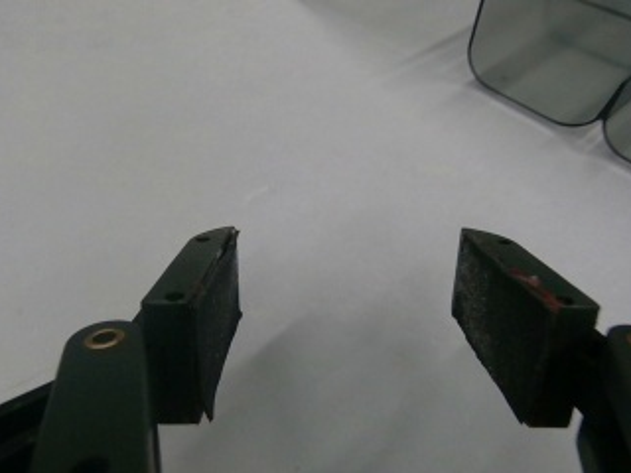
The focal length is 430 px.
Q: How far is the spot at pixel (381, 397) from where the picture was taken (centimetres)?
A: In this image, the depth of the spot at pixel (381, 397) is roughly 10.9 centimetres.
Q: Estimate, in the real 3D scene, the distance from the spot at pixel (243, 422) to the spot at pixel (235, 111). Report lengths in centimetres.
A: A string stretched from the spot at pixel (243, 422) to the spot at pixel (235, 111) would measure 12.0 centimetres.
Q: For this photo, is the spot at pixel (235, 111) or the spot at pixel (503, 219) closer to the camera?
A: In this photo, of the spot at pixel (235, 111) and the spot at pixel (503, 219), the one closer to the camera is the spot at pixel (503, 219).
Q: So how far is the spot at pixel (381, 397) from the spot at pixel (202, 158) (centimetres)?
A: distance from the spot at pixel (381, 397) to the spot at pixel (202, 158) is roughly 10.3 centimetres
